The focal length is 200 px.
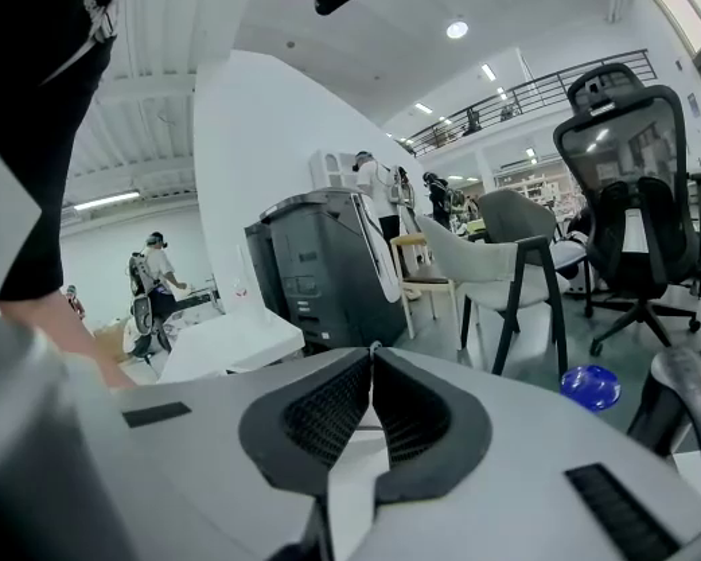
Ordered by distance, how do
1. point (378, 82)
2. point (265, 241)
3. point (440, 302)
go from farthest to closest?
point (378, 82) > point (440, 302) > point (265, 241)

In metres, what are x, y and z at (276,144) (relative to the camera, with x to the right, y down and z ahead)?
(-0.915, -1.574, 2.046)

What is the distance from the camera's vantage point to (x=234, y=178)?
119.9cm

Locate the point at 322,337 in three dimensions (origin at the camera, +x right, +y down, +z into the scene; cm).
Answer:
(-16.4, 32.7, 117.7)

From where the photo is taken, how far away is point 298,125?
221.1 cm

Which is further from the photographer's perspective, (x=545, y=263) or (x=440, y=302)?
(x=440, y=302)

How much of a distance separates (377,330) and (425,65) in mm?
6695

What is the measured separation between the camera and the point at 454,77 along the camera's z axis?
143.08 inches

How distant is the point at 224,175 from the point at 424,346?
168.8 cm

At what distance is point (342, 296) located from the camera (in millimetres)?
1054

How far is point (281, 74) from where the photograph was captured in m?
2.040

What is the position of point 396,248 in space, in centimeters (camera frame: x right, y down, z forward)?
(26.4, -18.5, 114.8)

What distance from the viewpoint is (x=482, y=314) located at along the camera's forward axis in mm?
1275

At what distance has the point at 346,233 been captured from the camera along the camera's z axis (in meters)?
1.083

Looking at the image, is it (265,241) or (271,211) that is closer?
(271,211)

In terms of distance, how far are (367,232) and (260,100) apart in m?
2.376

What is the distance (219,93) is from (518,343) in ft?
8.351

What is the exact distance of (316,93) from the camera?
239.9 centimetres

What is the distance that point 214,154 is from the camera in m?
1.105

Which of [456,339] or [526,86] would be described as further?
[526,86]

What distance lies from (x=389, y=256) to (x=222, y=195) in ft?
3.934

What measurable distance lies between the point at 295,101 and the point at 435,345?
331.2 cm

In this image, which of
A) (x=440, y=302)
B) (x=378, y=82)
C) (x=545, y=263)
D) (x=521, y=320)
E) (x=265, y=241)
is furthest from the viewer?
(x=378, y=82)
